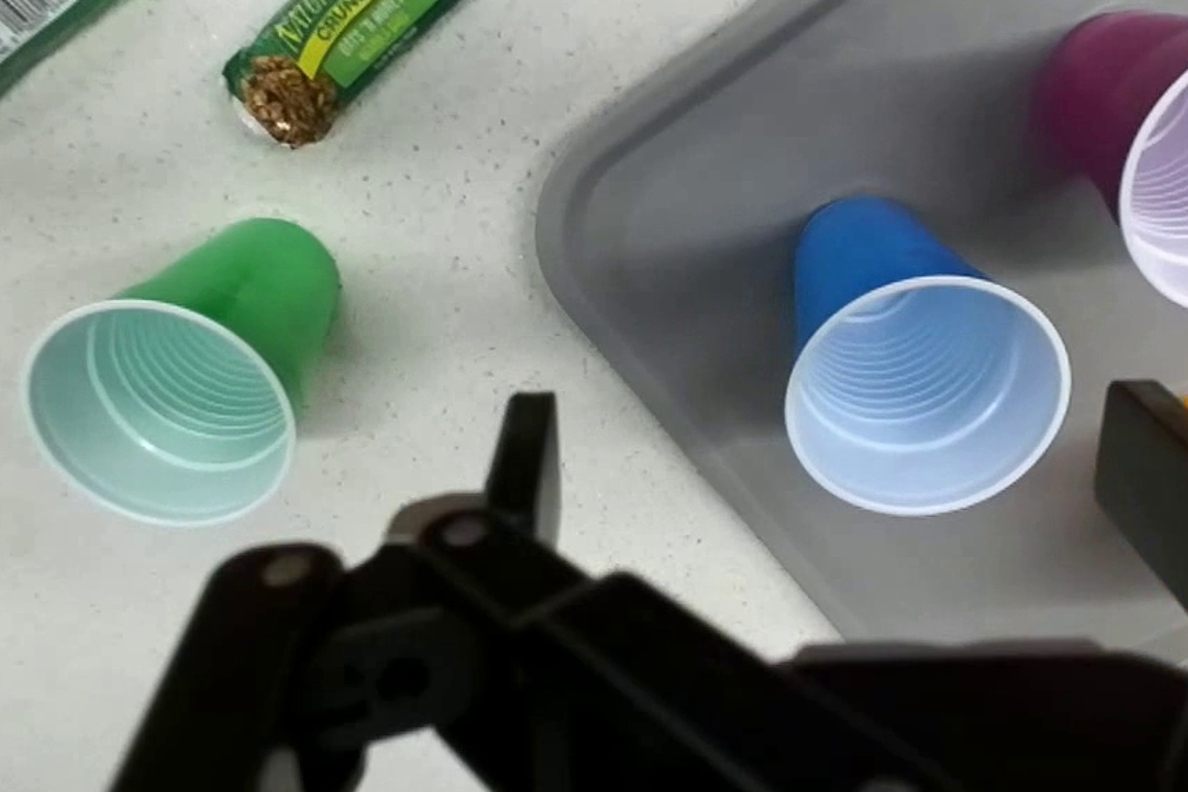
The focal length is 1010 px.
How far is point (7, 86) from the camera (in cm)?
40.5
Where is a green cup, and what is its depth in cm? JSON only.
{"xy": [167, 371], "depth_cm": 40.6}
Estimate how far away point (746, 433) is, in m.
0.479
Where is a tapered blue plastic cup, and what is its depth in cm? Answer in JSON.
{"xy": [928, 389], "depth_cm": 38.8}
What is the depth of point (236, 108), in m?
0.398
